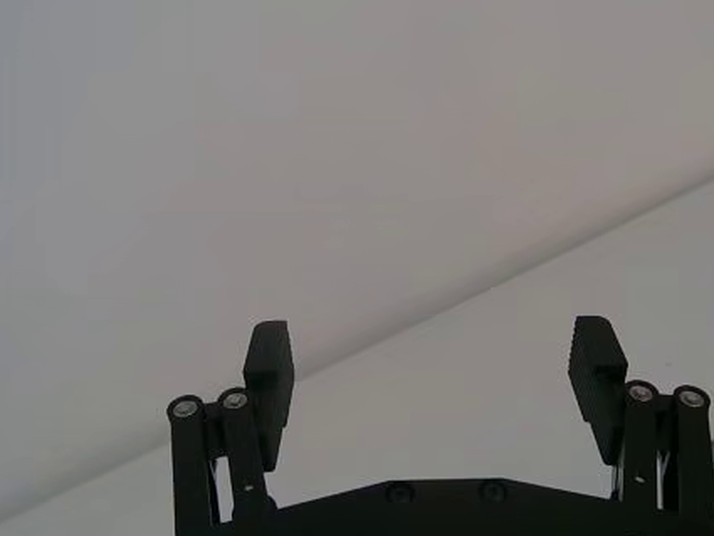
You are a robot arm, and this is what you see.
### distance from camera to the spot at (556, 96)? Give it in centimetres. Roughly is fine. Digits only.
44

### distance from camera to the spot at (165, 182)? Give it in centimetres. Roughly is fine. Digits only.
35

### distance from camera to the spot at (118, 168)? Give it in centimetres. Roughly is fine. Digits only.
34

